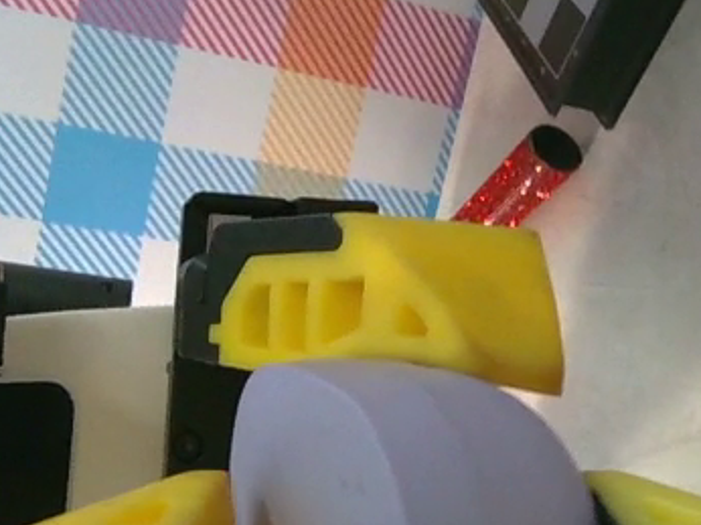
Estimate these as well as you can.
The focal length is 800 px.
Order point [75, 228] and the red glitter tube near [519, 179] by distance to the camera: which is closest? Answer: the red glitter tube near [519, 179]
Need depth of point [284, 329] from the camera. Answer: 12.8 centimeters
For this photo, is point [436, 112] or point [491, 469] closer to the camera? Answer: point [491, 469]
Check the photo: how much farther is point [254, 112] than point [546, 92]? Answer: 24.4 centimeters
Distance from point [436, 112] to the red glitter tube near [519, 179]? Answer: 26.7 centimeters
Tell me the distance from the viewpoint to point [39, 351]. Answer: 16.5 centimeters
Could you work out the distance between point [254, 112] and point [75, 228]? Answer: 18.7 centimeters
